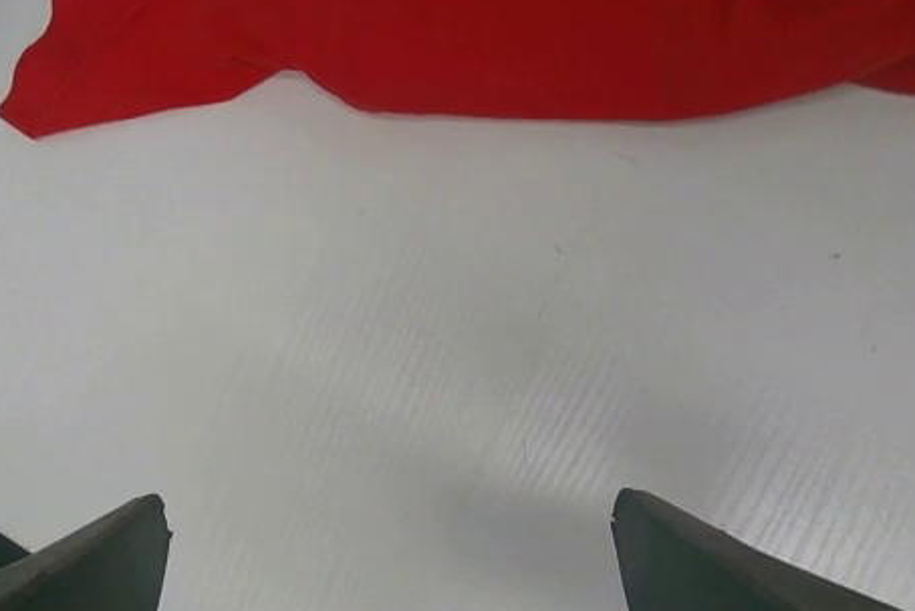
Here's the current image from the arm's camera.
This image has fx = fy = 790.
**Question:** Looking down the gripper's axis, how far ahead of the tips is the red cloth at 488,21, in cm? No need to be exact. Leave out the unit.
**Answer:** 24

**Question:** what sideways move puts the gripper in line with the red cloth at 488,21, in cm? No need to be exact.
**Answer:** right by 4

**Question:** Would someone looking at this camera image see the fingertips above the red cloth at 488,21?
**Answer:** no

